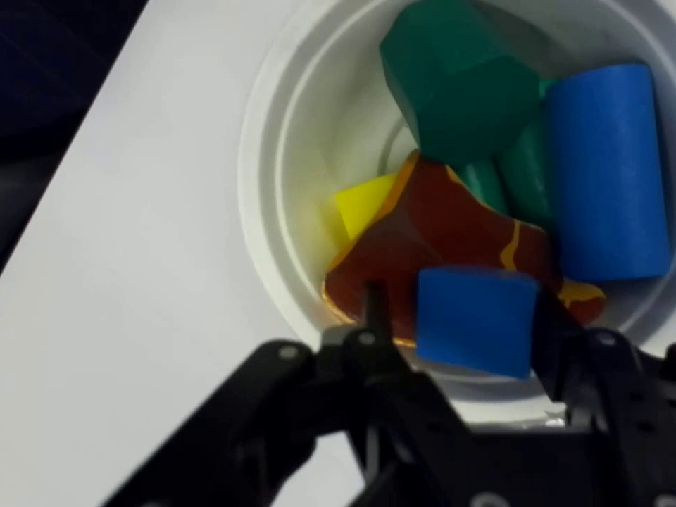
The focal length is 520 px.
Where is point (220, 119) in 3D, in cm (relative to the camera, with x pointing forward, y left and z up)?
(23.8, 5.3, 6.1)

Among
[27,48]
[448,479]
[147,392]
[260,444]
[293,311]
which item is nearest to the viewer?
[448,479]

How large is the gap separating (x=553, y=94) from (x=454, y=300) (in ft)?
0.24

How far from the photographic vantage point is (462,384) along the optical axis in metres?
0.18

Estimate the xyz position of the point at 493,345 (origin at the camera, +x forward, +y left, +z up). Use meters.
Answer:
(0.151, -0.046, -0.027)

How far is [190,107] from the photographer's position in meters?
0.24

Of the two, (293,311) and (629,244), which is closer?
(629,244)

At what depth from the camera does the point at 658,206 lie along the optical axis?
6.09 inches

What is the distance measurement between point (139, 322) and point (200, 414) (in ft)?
0.62

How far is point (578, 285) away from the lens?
17.4 centimetres

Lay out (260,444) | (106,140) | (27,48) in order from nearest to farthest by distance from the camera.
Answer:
(260,444), (106,140), (27,48)

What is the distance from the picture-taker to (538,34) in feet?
0.59

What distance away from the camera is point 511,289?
147 mm

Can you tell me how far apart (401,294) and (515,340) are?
1.53 inches

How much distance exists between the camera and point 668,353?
0.12 metres

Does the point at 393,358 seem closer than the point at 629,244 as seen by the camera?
Yes

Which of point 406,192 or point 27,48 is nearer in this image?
point 406,192

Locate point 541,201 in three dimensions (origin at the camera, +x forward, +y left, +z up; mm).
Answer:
(176, -70, 18)

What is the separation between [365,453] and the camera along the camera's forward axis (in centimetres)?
11.1

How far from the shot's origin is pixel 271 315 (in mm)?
251

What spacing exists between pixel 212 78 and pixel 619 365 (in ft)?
0.66

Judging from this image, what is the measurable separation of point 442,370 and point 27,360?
239 mm

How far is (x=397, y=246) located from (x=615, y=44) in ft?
0.31
